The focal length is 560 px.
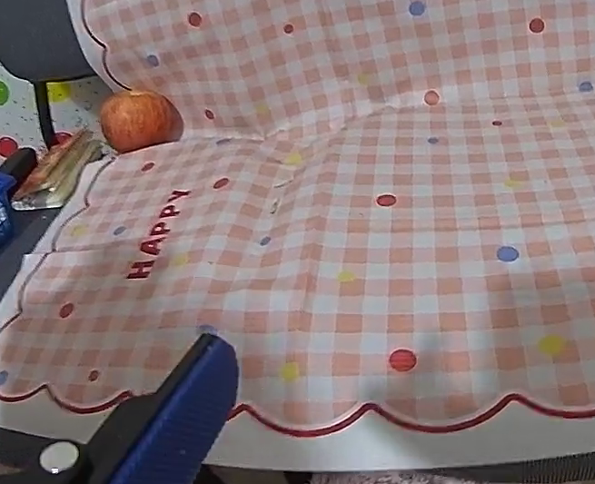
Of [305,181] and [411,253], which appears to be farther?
[305,181]

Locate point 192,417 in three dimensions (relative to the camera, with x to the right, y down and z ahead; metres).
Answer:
(-0.020, 0.031, 0.098)

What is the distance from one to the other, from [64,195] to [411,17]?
39.3 centimetres

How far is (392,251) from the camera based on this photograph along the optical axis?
372 millimetres

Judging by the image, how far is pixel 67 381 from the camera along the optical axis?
0.357 metres

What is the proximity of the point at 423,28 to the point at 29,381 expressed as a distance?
45.8cm

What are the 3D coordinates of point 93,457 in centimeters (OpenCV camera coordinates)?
(-3.3, 3.3, 7.9)

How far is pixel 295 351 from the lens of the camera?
0.328m

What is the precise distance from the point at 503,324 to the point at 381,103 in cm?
31.7

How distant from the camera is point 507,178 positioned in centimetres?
41.0

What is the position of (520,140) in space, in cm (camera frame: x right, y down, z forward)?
(19.0, -8.7, 44.7)

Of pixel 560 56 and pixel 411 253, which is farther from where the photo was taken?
pixel 560 56

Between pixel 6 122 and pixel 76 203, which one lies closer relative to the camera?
pixel 76 203

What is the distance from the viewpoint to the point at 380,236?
1.261ft

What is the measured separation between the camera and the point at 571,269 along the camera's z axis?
32.2 centimetres

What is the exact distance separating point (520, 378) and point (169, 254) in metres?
0.266

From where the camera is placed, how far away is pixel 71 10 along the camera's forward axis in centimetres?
55.2

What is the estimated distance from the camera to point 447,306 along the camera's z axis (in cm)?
32.7

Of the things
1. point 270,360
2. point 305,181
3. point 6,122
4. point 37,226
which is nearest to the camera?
point 270,360

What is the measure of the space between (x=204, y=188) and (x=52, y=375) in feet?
0.675

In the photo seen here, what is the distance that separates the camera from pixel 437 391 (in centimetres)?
28.8

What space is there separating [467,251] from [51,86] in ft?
2.237

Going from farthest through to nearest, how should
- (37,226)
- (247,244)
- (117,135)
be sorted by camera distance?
1. (117,135)
2. (37,226)
3. (247,244)
